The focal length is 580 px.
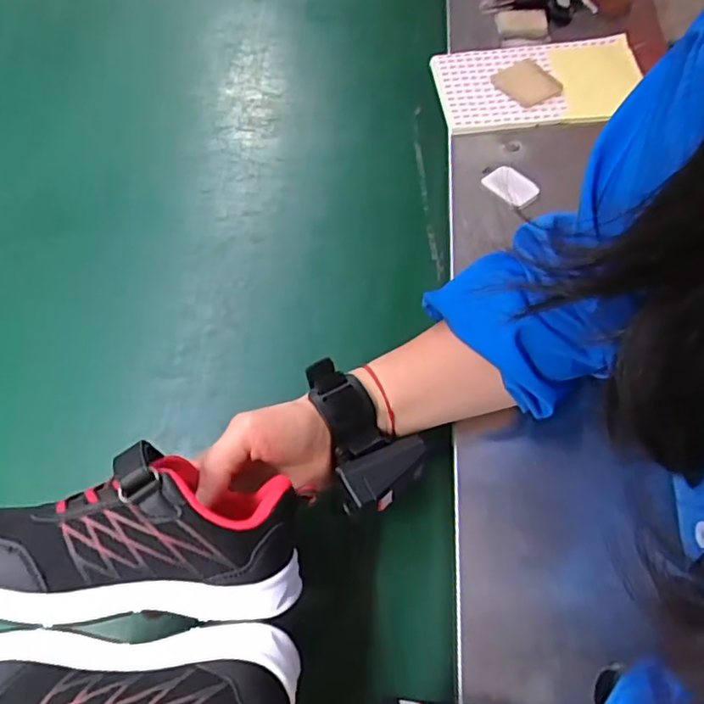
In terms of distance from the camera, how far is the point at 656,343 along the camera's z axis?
25.8 centimetres

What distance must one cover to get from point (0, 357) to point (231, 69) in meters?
0.41

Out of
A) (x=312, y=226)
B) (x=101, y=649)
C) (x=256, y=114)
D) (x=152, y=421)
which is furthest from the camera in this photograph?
(x=256, y=114)

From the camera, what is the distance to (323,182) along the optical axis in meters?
0.58

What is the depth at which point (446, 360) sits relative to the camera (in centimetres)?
38.9

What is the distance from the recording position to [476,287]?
412mm

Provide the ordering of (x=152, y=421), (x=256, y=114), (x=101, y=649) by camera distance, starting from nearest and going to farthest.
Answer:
(x=101, y=649) < (x=152, y=421) < (x=256, y=114)

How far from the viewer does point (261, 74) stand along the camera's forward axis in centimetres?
66.3

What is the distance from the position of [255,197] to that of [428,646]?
42.8 cm

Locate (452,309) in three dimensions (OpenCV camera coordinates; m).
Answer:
(0.071, -0.030, 0.404)

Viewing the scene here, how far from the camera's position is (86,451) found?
0.45 metres

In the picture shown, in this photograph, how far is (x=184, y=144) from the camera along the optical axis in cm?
61.7

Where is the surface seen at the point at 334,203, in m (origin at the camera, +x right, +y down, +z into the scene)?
(-0.017, -0.148, 0.573)

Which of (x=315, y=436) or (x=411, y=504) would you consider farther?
(x=411, y=504)

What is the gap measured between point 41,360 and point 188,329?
0.12 meters

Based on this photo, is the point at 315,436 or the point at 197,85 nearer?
the point at 315,436

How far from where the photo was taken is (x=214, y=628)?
0.966 feet

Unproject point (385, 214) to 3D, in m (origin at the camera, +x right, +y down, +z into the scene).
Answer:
(0.033, -0.135, 0.562)

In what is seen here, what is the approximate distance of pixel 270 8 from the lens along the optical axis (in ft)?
2.34

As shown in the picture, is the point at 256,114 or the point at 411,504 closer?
the point at 411,504

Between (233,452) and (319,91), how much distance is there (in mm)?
468

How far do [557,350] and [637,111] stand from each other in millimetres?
152

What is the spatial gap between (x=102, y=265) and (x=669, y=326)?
1.541 feet
